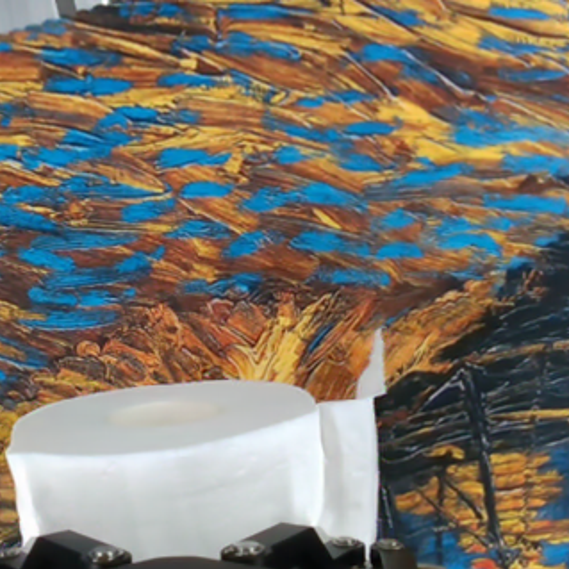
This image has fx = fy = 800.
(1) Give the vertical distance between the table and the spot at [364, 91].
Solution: 0.0 centimeters.
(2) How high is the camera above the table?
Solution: 37.2 centimeters.
